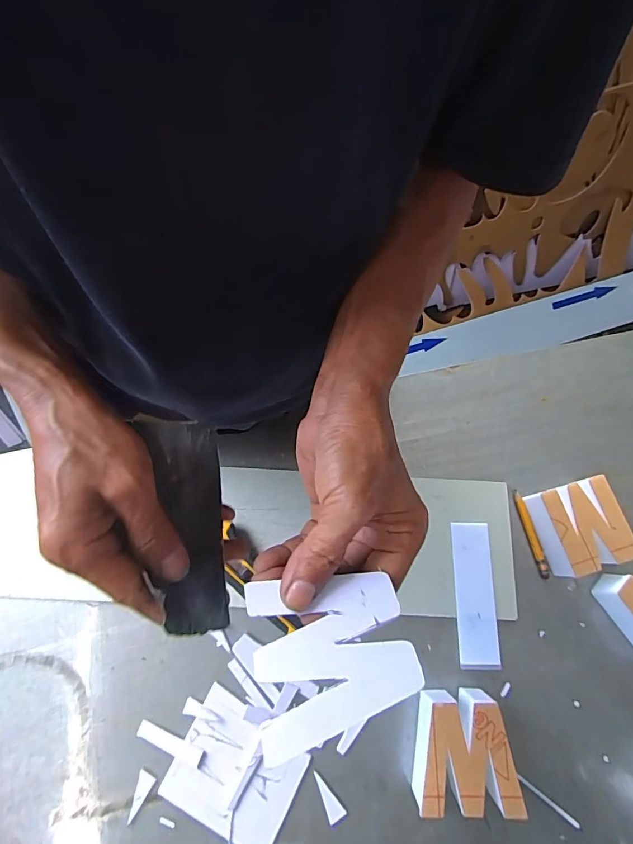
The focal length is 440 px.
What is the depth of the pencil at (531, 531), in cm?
46.4
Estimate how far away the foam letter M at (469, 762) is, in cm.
38.9
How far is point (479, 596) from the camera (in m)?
0.44
